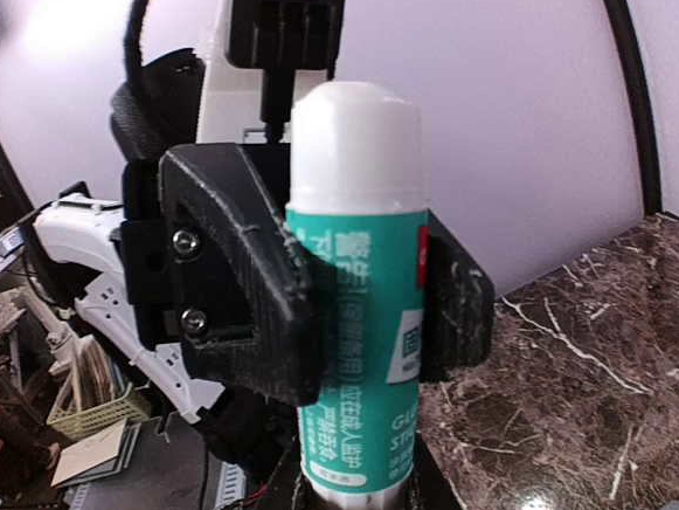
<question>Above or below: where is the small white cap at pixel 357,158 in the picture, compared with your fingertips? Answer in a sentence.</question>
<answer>The small white cap at pixel 357,158 appears above the fingertips in the picture.</answer>
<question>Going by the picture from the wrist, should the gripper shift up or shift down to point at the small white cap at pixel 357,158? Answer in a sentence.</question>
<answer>In the wrist camera image, pointing straight at the small white cap at pixel 357,158 requires the gripper to move up.</answer>
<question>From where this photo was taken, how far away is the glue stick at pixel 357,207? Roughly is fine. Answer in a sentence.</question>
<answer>The glue stick at pixel 357,207 is at a depth of 56 mm.</answer>
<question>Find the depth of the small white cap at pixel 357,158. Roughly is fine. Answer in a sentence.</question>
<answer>In camera coordinates, the small white cap at pixel 357,158 has a depth of 55 mm.</answer>
